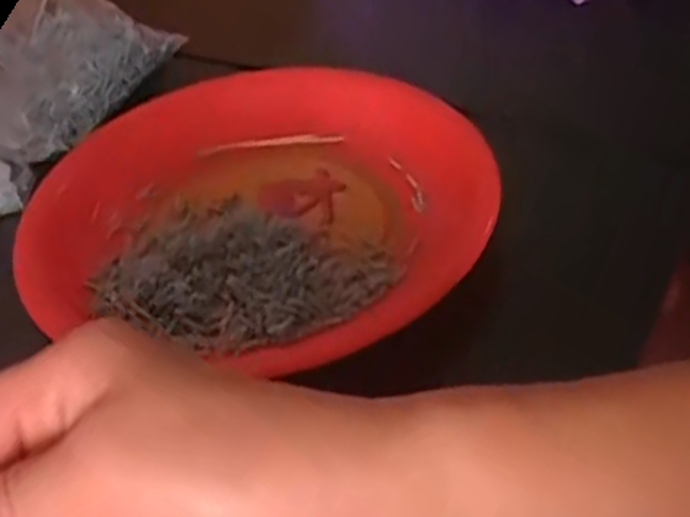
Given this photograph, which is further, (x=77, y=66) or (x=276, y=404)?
(x=77, y=66)

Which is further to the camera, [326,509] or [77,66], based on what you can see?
[77,66]

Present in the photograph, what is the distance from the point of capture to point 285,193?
0.48 metres

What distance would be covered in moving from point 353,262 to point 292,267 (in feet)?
0.10

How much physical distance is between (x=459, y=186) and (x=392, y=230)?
4.0cm

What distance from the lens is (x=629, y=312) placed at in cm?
135.0

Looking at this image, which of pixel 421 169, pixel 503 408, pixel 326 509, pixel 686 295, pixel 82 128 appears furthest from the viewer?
pixel 686 295

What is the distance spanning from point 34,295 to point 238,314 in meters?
0.09

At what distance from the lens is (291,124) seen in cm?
51.2

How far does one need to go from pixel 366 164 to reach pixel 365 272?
0.288 ft

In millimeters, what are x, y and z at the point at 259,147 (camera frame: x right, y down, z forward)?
(-48, -62, 509)

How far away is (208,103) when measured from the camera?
51.4 cm

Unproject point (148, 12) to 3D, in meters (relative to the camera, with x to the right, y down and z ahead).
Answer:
(-0.241, -0.303, 1.123)

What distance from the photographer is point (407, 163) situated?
1.579ft

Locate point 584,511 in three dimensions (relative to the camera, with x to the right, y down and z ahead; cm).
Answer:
(7.2, 7.6, 27.0)

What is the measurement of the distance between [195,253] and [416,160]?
0.421ft

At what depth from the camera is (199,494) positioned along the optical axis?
233 millimetres

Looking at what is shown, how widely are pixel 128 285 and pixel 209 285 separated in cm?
3.7

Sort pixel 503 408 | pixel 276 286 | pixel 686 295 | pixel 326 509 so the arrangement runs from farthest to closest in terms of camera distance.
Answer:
pixel 686 295 → pixel 276 286 → pixel 503 408 → pixel 326 509

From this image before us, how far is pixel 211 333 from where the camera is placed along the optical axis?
40.8 cm

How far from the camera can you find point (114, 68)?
553 millimetres

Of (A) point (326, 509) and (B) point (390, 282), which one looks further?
(B) point (390, 282)

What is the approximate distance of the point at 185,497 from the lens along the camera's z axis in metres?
0.23
